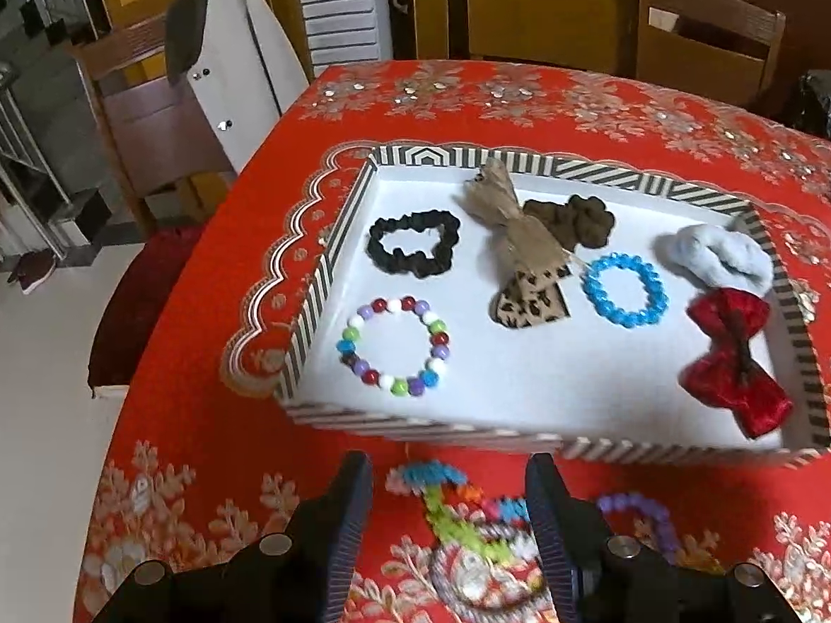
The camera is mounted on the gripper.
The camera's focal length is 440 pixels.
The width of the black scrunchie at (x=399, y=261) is 0.062 m.
